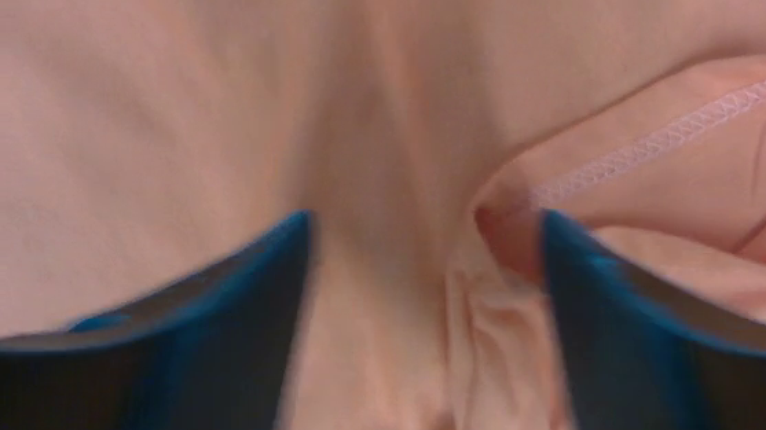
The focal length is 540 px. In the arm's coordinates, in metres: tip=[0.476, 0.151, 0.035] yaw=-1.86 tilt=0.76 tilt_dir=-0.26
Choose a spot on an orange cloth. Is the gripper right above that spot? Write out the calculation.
Orange cloth: pixel (407, 26)
Going straight down, the gripper lands at: (427, 215)
Error right in the picture: about -0.006 m
Error up in the picture: about 0.052 m
Picture right, in the arm's axes = (cos(yaw), sin(yaw)) = (cos(-1.86), sin(-1.86)) = (-0.285, -0.958)
Picture up, in the arm's axes = (-sin(yaw), cos(yaw)) = (0.958, -0.285)
Move = error right * picture right + error up * picture up = -0.006 * (-0.285, -0.958) + 0.052 * (0.958, -0.285) = (0.052, -0.009) m
New position = tip + move = (0.476, 0.151) + (0.052, -0.009) = (0.528, 0.142) m
Distance to move = sqrt(0.052^2 + (-0.009)^2) = 0.053 m
Lined up (within 0.02 m)? 0.053 >= 0.02, so no
